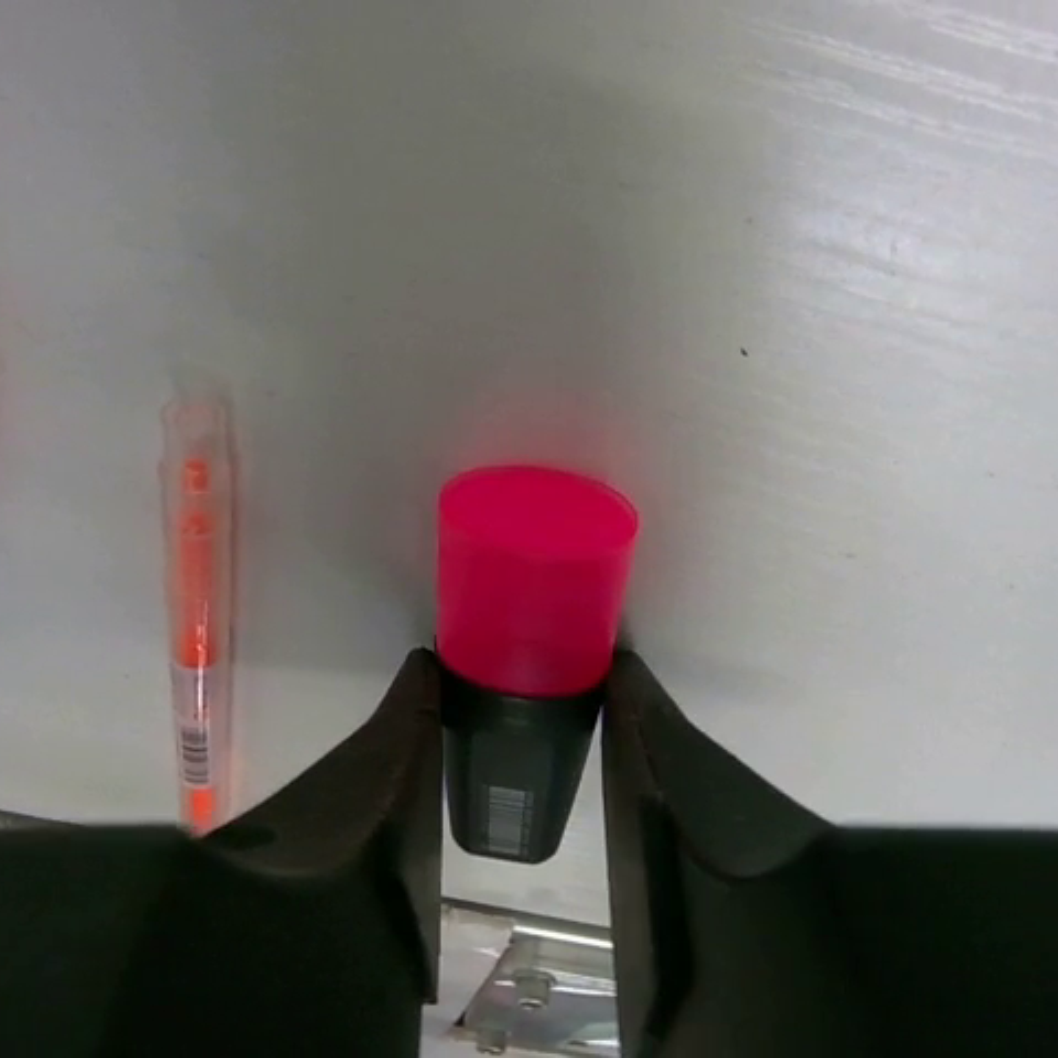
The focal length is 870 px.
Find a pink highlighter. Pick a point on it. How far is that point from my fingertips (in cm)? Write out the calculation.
Where the fingertips would meet: pixel (528, 666), depth ≈ 14.9 cm
Pink highlighter: pixel (536, 538), depth ≈ 11.0 cm
Ahead = object depth − fingertip depth = 11.0 − 14.9 = -3.9 cm
Right of the fingertips ≈ 0.2 cm
Down from the fingertips ≈ -2.2 cm
Straight-line distance = √(ahead² + right² + down²) = √((-3.9)² + 0.2² + (-2.2)²) = 4.5 cm
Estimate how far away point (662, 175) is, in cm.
8.7
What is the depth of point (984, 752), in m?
0.160
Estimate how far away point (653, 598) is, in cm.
13.6
